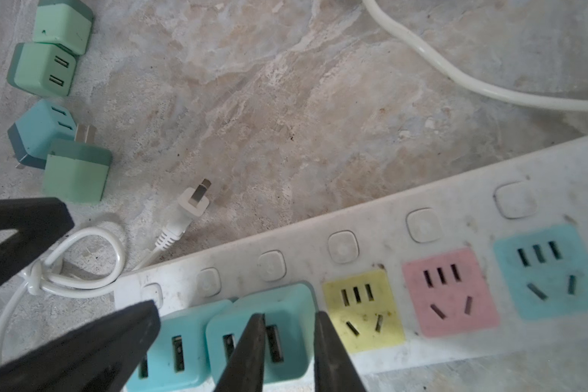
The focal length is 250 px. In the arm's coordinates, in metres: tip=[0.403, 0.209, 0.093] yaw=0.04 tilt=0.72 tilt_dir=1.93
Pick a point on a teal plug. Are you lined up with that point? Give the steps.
Teal plug: at (46, 123)
Spot straight below the gripper: (288, 323)
Offset right in the image ≈ -0.235 m
Offset up in the image ≈ 0.121 m
Image right, in the arm's axes = (cos(yaw), sin(yaw)) = (cos(0.04), sin(0.04)) = (0.999, 0.040)
Image up, in the arm's axes = (-sin(yaw), cos(yaw)) = (-0.040, 0.999)
Move = offset right · image right + offset up · image up = -0.235 · (0.999, 0.040) + 0.121 · (-0.040, 0.999) = (-0.240, 0.111) m
New position = tip + move = (0.403, 0.209) + (-0.240, 0.111) = (0.163, 0.320) m
Length of the move = √((-0.240)² + 0.111²) = 0.264 m
Lined up (within 0.02 m)? 0.264 ≥ 0.02, so no
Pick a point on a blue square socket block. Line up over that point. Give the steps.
Blue square socket block: at (547, 268)
Spot straight below the gripper: (288, 323)
Offset right in the image ≈ 0.111 m
Offset up in the image ≈ 0.019 m
Image right, in the arm's axes = (cos(yaw), sin(yaw)) = (cos(0.04), sin(0.04)) = (0.999, 0.040)
Image up, in the arm's axes = (-sin(yaw), cos(yaw)) = (-0.040, 0.999)
Move = offset right · image right + offset up · image up = 0.111 · (0.999, 0.040) + 0.019 · (-0.040, 0.999) = (0.110, 0.023) m
New position = tip + move = (0.403, 0.209) + (0.110, 0.023) = (0.513, 0.232) m
Length of the move = √(0.110² + 0.023²) = 0.112 m
Lined up before moving (within 0.02 m)? 0.112 ≥ 0.02, so no
